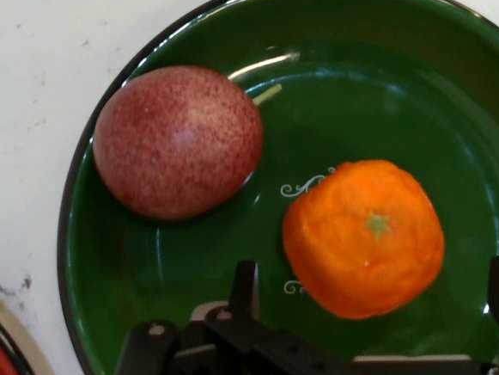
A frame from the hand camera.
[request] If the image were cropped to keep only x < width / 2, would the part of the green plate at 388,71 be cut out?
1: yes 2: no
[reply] 1
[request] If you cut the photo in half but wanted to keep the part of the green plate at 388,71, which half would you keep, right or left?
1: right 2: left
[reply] 1
